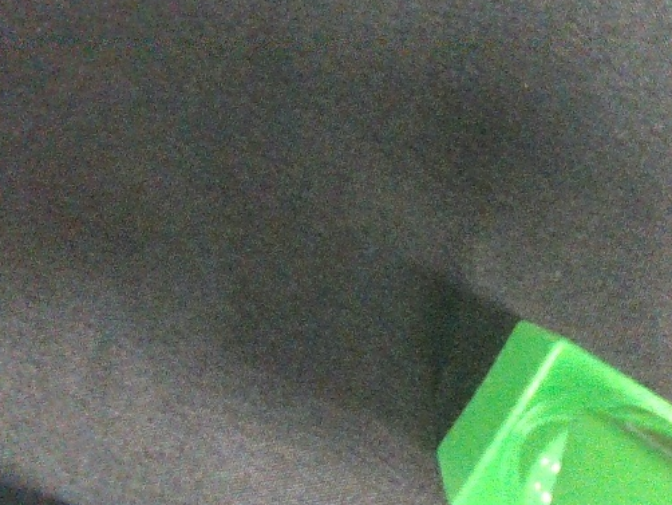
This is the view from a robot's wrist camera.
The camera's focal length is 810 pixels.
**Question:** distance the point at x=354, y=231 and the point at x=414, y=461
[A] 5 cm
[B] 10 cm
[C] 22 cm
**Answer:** A

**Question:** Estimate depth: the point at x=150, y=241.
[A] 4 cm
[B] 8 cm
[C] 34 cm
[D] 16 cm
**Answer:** D

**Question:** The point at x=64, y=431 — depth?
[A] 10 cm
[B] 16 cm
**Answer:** B

